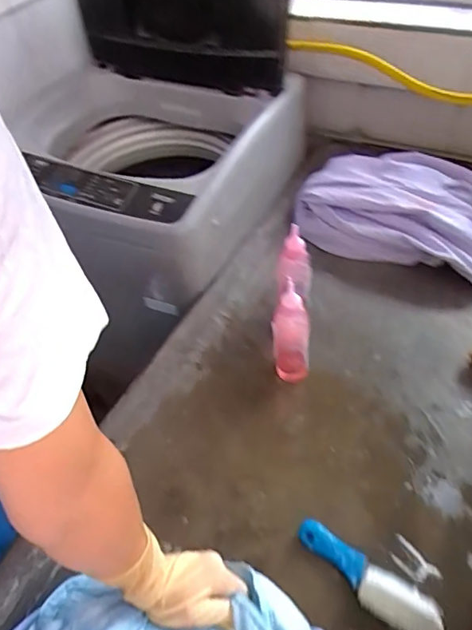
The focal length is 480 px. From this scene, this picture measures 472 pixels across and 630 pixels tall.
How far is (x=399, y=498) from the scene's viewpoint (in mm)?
592

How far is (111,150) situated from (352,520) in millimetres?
980

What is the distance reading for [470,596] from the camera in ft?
1.695

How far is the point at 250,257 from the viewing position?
87.4 centimetres

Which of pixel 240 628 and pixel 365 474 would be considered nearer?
pixel 240 628

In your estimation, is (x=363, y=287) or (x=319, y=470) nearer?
(x=319, y=470)

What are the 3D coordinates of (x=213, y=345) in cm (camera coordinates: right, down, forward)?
(-3.6, 4.8, 76.5)

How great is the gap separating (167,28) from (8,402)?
35.90 inches

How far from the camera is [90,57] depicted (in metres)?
1.042

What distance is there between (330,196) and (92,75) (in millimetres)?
613

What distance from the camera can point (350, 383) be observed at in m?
0.699

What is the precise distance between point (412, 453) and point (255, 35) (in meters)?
0.743

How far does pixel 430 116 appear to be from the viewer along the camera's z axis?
3.031ft

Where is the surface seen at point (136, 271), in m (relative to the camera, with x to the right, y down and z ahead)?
(-0.173, -0.076, 0.844)

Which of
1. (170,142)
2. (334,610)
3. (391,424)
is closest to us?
(334,610)

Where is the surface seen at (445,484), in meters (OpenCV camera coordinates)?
(0.264, 0.213, 0.597)

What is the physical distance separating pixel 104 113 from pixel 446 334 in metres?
0.876

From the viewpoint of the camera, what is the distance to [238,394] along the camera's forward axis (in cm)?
71.2

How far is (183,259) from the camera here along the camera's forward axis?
0.786m

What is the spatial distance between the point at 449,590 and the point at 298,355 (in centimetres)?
34.1

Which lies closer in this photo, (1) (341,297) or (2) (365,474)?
(2) (365,474)

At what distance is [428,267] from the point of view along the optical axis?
0.830m

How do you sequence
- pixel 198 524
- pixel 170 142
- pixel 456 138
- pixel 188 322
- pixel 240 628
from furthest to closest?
pixel 170 142, pixel 456 138, pixel 188 322, pixel 198 524, pixel 240 628
